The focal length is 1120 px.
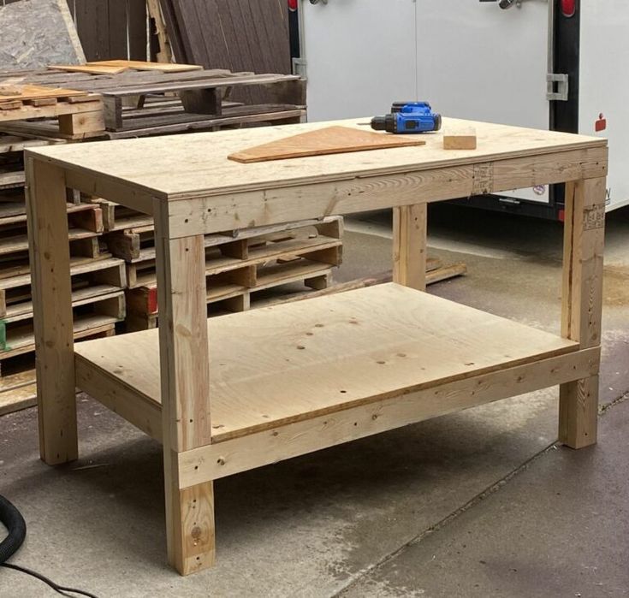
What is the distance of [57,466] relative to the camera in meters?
4.03

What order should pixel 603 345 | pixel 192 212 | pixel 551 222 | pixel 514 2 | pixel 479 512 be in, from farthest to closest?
pixel 551 222, pixel 514 2, pixel 603 345, pixel 479 512, pixel 192 212

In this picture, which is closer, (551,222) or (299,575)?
(299,575)

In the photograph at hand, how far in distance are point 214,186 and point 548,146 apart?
4.11ft

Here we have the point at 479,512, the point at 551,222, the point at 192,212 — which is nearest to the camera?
the point at 192,212

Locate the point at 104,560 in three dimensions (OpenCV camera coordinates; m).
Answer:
(-0.63, 0.78, 3.34)

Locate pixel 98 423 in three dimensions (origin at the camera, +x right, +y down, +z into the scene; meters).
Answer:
(-0.85, 0.49, 4.41)

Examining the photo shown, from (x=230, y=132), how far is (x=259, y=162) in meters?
0.74

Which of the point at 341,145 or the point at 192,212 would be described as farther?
the point at 341,145

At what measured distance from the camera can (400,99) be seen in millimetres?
7168

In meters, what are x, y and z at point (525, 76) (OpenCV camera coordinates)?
(1.21, -1.28, 6.43)

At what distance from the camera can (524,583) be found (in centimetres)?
319

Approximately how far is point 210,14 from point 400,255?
5.31 meters

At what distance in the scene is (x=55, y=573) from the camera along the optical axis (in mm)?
3273

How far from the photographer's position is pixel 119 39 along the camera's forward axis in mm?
9477

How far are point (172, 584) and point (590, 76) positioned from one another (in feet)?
13.8

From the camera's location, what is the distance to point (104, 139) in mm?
4855

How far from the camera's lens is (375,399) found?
3.50 metres

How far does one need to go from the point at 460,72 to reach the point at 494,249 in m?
1.13

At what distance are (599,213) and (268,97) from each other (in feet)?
20.5

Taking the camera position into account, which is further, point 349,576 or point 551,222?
point 551,222

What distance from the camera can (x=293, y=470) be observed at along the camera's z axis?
3979 millimetres

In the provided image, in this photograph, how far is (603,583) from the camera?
126 inches
